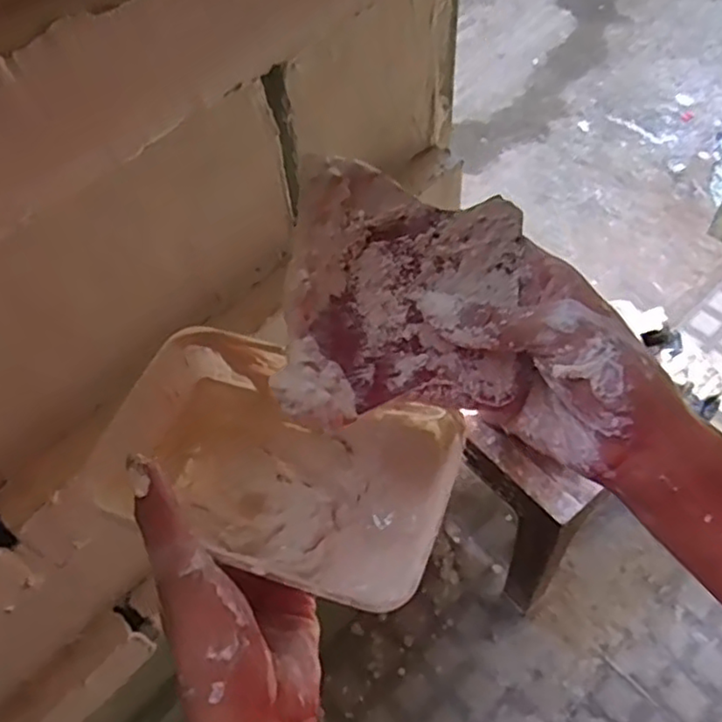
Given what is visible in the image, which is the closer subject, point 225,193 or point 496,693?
point 225,193

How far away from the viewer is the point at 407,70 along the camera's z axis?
571 millimetres

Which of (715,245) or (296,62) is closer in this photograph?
(296,62)

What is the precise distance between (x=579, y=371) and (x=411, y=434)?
0.365ft

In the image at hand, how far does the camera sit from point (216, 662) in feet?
0.851

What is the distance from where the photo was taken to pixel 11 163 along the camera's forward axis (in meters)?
0.325

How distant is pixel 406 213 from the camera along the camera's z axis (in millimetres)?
308

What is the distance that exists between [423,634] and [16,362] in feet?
4.081

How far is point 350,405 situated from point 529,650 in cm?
134.6

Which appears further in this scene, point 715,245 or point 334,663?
point 715,245

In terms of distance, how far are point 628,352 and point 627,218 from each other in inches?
80.25

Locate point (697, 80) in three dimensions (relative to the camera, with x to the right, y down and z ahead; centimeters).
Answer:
(126.1, -104.8, 245.4)

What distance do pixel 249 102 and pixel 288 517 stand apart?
11.61 inches

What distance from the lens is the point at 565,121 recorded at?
2.437 m

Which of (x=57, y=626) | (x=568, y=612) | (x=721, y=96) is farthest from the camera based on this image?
(x=721, y=96)

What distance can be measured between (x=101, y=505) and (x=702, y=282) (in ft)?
6.689

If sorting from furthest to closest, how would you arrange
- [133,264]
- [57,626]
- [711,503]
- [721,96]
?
[721,96], [57,626], [133,264], [711,503]

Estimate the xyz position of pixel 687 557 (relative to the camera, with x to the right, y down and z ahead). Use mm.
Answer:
(156, 94, 313)

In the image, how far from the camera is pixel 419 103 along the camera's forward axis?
24.05 inches

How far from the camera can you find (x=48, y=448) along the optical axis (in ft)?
1.645

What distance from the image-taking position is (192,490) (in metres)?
0.351

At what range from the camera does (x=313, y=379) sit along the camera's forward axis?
0.280 metres

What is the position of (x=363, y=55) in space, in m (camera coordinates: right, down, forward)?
(0.002, -0.241, 0.518)
